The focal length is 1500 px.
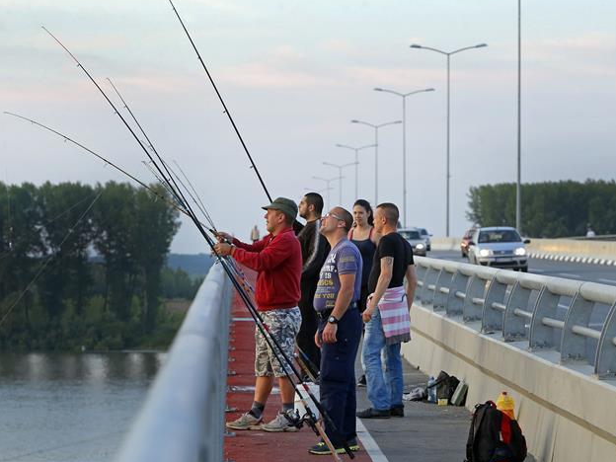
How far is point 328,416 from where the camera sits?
10617 millimetres

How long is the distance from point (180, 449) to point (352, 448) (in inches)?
330

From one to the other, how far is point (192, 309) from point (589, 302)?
5076 mm

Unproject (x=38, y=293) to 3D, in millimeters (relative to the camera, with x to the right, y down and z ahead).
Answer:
(-13910, 3242, 77768)

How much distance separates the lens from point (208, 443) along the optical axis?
4.31 m

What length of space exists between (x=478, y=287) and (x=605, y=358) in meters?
7.08

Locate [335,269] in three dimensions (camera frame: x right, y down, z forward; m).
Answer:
(0.20, 0.27, 10.80)

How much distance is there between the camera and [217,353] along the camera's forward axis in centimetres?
645

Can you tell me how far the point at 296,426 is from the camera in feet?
40.3

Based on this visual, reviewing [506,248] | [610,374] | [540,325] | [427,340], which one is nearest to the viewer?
[610,374]

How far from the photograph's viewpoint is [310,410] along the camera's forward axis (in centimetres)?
1070

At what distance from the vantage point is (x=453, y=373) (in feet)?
53.7

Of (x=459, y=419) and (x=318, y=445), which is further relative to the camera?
(x=459, y=419)

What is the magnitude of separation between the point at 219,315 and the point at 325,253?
6280mm

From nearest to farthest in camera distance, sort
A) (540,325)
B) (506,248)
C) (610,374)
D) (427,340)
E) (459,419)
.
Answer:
(610,374) → (540,325) → (459,419) → (427,340) → (506,248)

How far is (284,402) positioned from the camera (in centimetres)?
1227

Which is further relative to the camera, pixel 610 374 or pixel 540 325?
pixel 540 325

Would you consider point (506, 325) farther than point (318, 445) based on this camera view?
Yes

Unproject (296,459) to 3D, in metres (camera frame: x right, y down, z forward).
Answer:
(-0.08, 1.70, 11.15)

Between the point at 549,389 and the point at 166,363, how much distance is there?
275 inches

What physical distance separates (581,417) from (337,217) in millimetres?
2274

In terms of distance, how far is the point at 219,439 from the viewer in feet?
24.3

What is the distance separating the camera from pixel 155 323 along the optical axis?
6573cm
